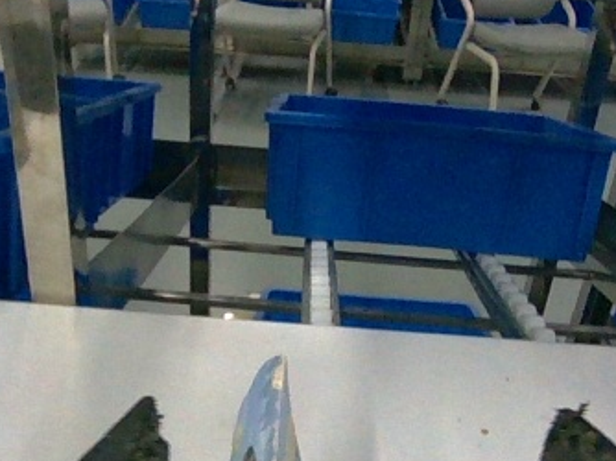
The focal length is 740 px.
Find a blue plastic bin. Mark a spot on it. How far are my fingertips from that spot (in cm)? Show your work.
Where the fingertips would meet: at (353, 421), depth ≈ 10.1 cm
Blue plastic bin: at (380, 172), depth ≈ 99.8 cm
Ahead = object depth - fingertip depth = 99.8 - 10.1 = 89.7 cm
Right of the fingertips ≈ 11.6 cm
Down from the fingertips ≈ -13.4 cm
Straight-line distance = sqrt(ahead^2 + right^2 + down^2) = sqrt(89.7^2 + 11.6^2 + (-13.4)^2) = 91.4 cm
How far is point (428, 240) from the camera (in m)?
1.03
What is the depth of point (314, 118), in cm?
97.1
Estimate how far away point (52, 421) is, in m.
0.49
